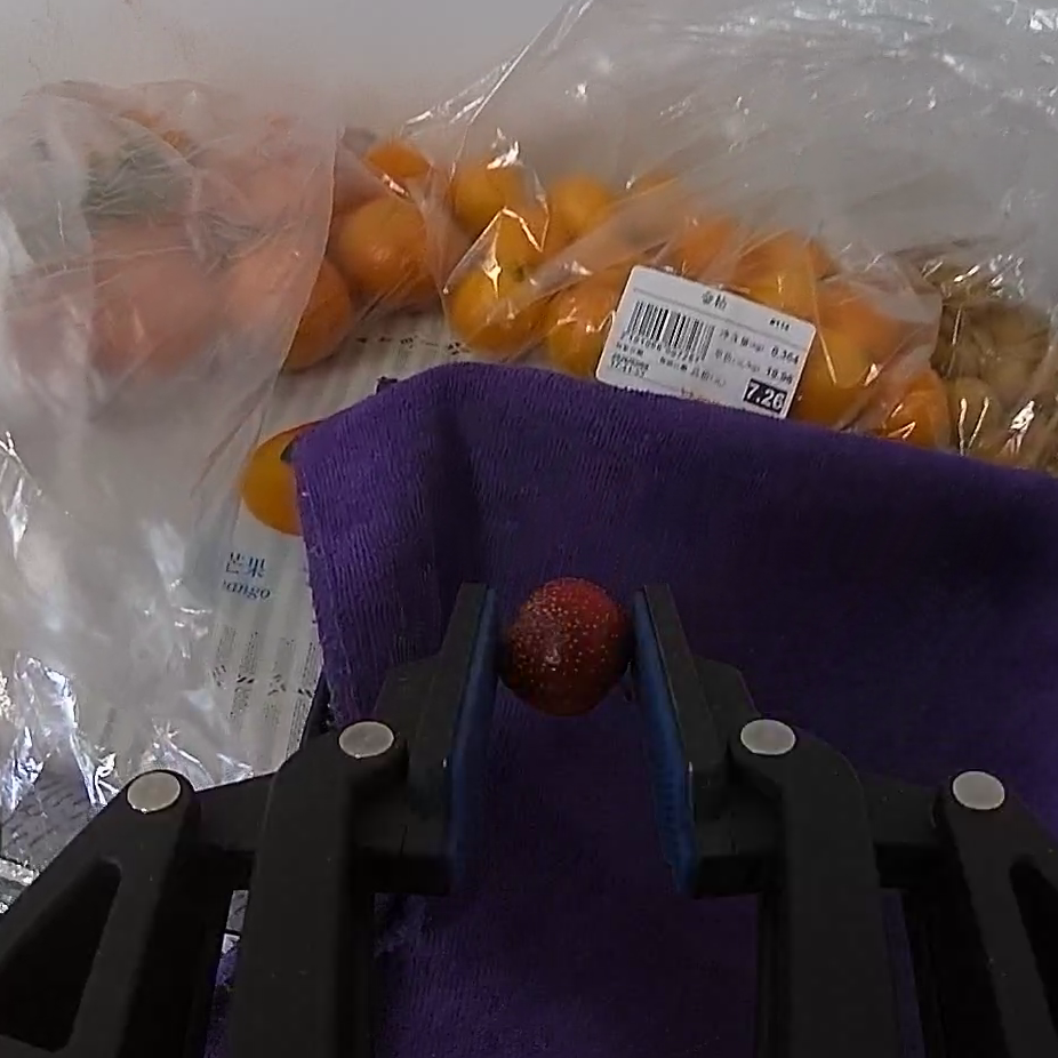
Prompt: If a visual-servo error is the small orange near [265, 487]'s pixel position minus the red strawberry near [570, 635]'s, does the x part of that error point right or left?
A. left B. right
Response: A. left

Prompt: If the image were rotated by four quarter turns, would the purple towel near [938, 615] sit on the right or left?
A. right B. left
Response: A. right

Prompt: Suppose the red strawberry near [570, 635] and the small orange near [265, 487] traded spots. Would the red strawberry near [570, 635] then be nearer the camera than the small orange near [265, 487]?
A. yes B. no
Response: B. no

Prompt: In the horizontal range covered by the red strawberry near [570, 635] and the small orange near [265, 487], is the red strawberry near [570, 635] at the right or left end?
A. right B. left
Response: A. right

